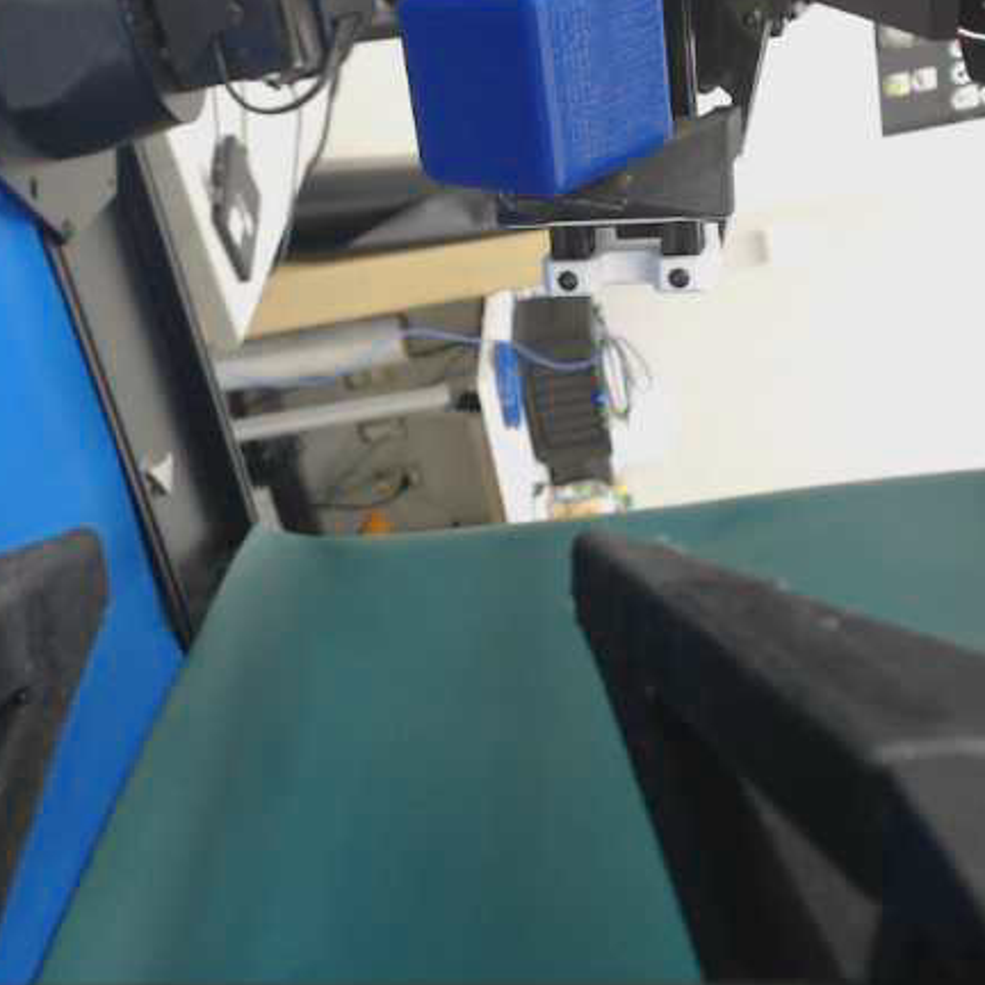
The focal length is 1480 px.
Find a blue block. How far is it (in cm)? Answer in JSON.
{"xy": [536, 64], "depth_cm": 28.4}
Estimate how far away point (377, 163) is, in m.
2.792
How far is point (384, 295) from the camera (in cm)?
285.5
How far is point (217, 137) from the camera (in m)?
1.250
